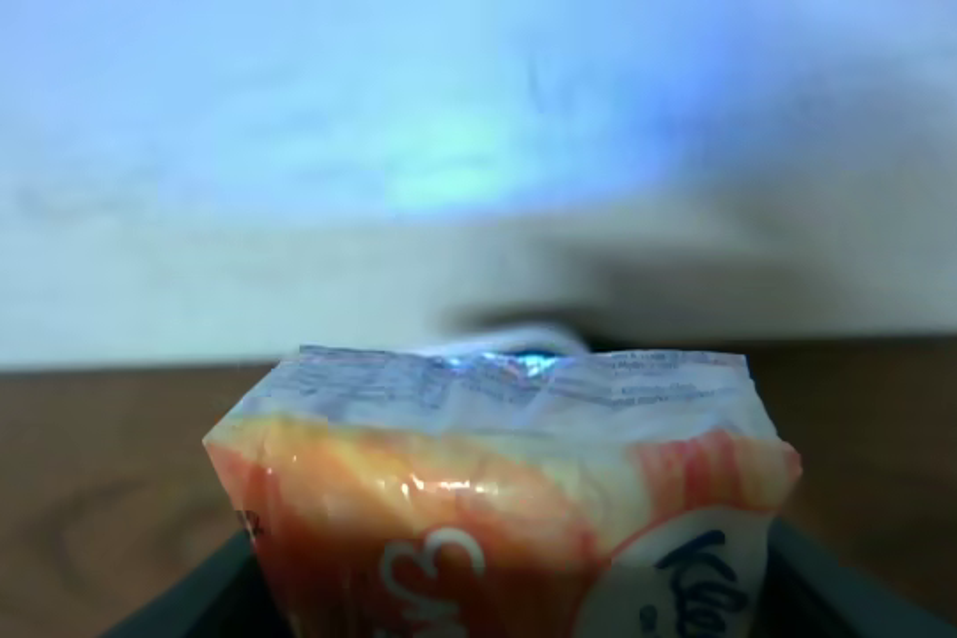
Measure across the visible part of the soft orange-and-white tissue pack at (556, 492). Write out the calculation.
Real size ≈ 6.0 cm
Opposite edges: (227, 492), (789, 492)
Size in pixels = 789 − 227 = 562 px
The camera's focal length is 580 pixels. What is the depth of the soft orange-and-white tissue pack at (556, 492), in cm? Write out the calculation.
Depth = focal length × real size / size in pixels = 580 × 6.0 / 562 = 6.2 cm
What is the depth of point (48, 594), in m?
0.295
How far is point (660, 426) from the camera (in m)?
0.063
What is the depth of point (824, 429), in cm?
24.3
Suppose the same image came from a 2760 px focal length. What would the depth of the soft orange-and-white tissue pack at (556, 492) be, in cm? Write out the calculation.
Depth = focal length × real size / size in pixels = 2760 × 6.0 / 562 = 29.5 cm
